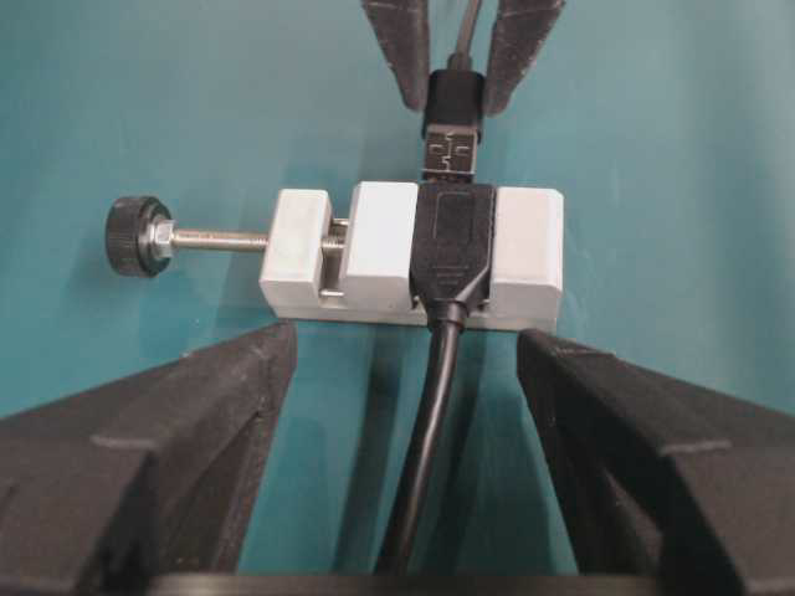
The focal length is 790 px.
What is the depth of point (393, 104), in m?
0.220
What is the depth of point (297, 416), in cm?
17.7
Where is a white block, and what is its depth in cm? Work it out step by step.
Location: (377, 257)
Opposite edges: (374, 311), (380, 182)
Span in pixels = sqrt((380 - 374)^2 + (311 - 182)^2) = 129 px
True span: about 2.9 cm
Depth = focal length * true span / span in pixels = 790 * 2.9 / 129 = 17.8 cm
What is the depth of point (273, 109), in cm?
22.2
